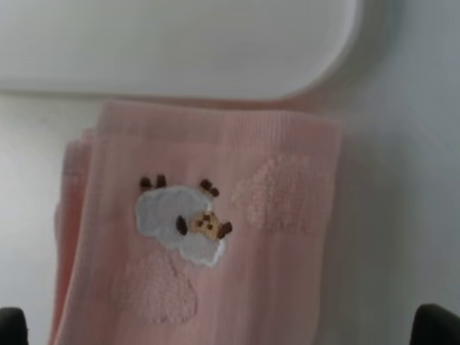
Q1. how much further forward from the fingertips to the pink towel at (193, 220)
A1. 6.5 cm

